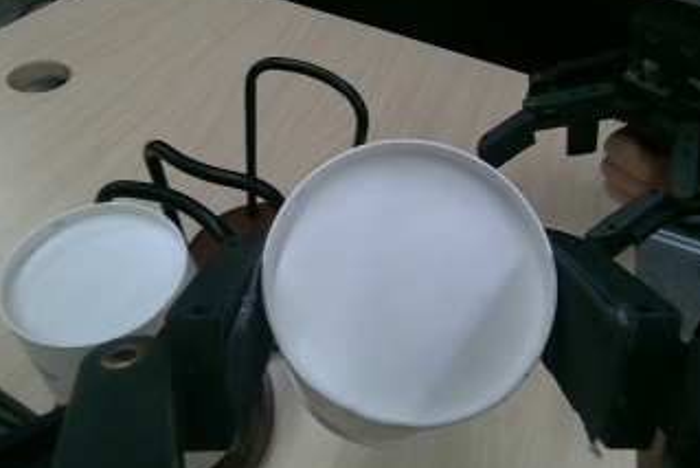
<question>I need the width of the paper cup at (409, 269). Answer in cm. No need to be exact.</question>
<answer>I'd say 5 centimeters.</answer>
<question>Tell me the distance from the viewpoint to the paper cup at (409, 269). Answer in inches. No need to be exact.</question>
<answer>The depth is 3 inches.</answer>
